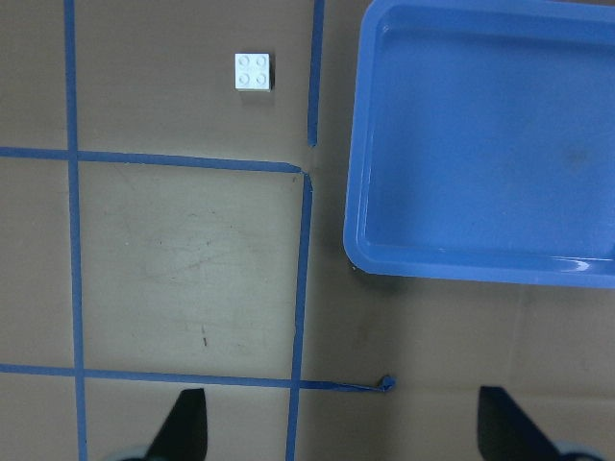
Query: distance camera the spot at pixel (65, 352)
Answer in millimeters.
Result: Approximately 499 millimeters.
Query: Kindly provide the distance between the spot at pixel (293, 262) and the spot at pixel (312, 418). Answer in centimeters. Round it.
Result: Approximately 19 centimeters.
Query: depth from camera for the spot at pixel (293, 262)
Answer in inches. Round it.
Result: Approximately 19 inches.
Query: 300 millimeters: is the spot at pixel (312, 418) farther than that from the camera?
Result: Yep.
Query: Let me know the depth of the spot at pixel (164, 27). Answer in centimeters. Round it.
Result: Approximately 44 centimeters.
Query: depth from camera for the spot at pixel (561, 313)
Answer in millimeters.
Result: Approximately 491 millimeters.
